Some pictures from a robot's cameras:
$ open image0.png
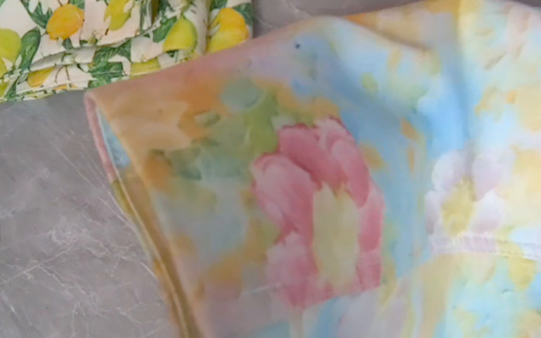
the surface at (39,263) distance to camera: 10.7 inches
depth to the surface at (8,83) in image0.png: 10.5 inches
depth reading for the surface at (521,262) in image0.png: 7.3 inches
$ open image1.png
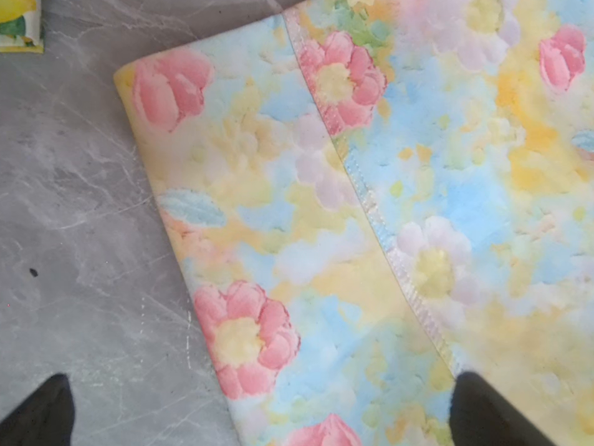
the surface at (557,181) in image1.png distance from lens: 8.5 inches
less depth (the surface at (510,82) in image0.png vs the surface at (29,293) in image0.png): The surface at (510,82) in image0.png
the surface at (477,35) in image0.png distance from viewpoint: 7.1 inches
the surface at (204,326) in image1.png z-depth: 7.3 inches
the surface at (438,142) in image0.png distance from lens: 7.0 inches
